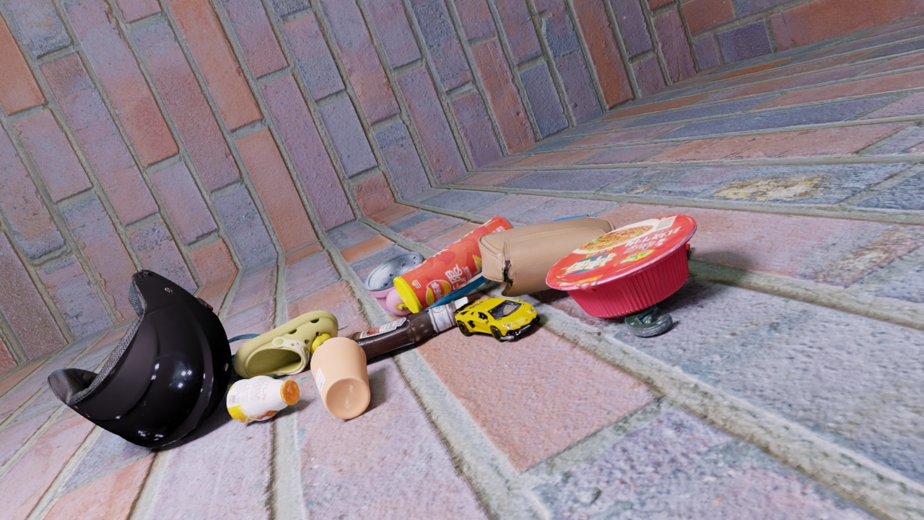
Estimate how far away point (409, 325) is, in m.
1.00
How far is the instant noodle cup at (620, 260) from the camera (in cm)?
81.6
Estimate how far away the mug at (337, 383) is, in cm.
88.1
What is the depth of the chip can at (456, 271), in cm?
110.5
